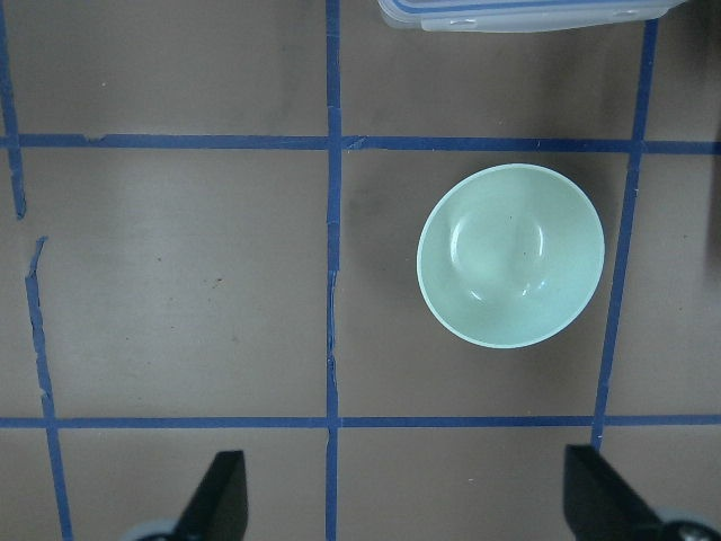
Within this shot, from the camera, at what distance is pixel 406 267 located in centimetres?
43.3

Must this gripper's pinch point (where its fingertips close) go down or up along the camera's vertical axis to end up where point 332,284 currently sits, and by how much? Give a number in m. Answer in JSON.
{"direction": "up", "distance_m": 0.046}

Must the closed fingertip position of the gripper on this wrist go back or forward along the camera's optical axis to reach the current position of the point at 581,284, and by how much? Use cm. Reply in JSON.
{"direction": "forward", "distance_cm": 23.2}

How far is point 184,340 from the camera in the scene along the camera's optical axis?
1.453ft

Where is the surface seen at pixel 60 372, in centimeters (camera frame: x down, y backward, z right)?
(8.7, -44.7, -25.8)

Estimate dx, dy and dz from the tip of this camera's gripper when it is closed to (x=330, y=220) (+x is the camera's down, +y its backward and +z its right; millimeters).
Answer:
(-98, -262, -38)

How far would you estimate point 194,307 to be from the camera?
1.430ft

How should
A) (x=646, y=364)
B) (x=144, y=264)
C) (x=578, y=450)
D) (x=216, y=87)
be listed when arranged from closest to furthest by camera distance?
(x=578, y=450) → (x=216, y=87) → (x=144, y=264) → (x=646, y=364)

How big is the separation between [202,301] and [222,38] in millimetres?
205

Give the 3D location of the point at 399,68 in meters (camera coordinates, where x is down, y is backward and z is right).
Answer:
(-0.153, -0.395, 0.027)

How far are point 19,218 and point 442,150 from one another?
0.338 metres

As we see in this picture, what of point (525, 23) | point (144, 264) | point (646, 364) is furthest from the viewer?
point (646, 364)

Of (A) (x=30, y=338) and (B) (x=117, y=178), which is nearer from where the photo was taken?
(B) (x=117, y=178)

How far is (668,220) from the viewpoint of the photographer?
42.9 centimetres

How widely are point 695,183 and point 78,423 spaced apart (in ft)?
1.835

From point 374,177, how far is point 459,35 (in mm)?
122

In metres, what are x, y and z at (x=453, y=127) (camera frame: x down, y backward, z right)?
(-0.111, -0.407, 0.070)

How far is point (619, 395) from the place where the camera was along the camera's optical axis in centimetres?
46.6

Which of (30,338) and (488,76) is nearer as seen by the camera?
(488,76)

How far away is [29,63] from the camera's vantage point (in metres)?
0.386

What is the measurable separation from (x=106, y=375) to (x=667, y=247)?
19.11 inches

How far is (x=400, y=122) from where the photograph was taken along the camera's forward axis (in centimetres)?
40.5

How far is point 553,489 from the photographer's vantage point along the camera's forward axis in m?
0.488

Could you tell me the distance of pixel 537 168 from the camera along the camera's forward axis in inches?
14.21

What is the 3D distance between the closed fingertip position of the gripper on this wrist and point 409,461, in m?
0.338

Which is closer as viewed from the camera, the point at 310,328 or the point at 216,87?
the point at 216,87

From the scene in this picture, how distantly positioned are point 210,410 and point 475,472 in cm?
24.7
